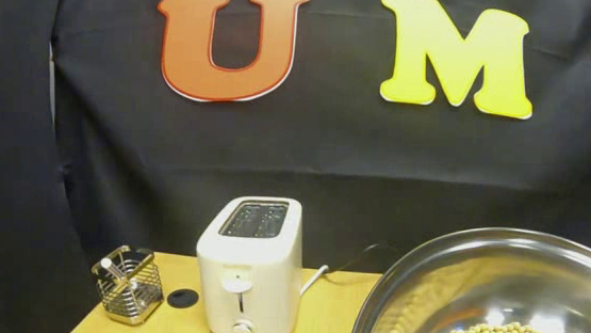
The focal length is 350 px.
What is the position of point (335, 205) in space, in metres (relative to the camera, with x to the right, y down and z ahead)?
(0.082, 0.089, 0.682)

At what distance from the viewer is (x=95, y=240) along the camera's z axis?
26.67 inches

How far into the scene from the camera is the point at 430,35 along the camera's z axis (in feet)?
2.018

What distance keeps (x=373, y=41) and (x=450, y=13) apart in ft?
0.631

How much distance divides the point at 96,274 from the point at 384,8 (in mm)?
725

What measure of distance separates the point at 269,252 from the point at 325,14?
52.9 cm

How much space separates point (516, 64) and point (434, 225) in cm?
45.6

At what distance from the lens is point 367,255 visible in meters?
0.674

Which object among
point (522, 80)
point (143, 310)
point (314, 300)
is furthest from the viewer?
point (522, 80)

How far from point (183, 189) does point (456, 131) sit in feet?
1.891

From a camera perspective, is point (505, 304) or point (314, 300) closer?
point (505, 304)

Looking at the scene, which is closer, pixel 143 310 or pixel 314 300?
pixel 143 310

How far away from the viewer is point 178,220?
690 mm

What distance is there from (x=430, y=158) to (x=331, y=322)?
1.363 ft

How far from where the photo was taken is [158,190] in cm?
68.2

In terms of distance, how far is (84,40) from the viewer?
61.7cm

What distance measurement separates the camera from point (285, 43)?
0.631 metres

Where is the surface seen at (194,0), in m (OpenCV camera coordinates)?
(-0.210, -0.400, 0.610)

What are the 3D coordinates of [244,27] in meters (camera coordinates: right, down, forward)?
(-0.104, -0.321, 0.630)

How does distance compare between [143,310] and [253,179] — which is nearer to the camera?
[143,310]

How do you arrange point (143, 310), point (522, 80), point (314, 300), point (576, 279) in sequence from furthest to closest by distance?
point (522, 80) > point (314, 300) > point (143, 310) > point (576, 279)

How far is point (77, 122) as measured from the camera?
654 millimetres

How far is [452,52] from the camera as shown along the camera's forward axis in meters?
0.620
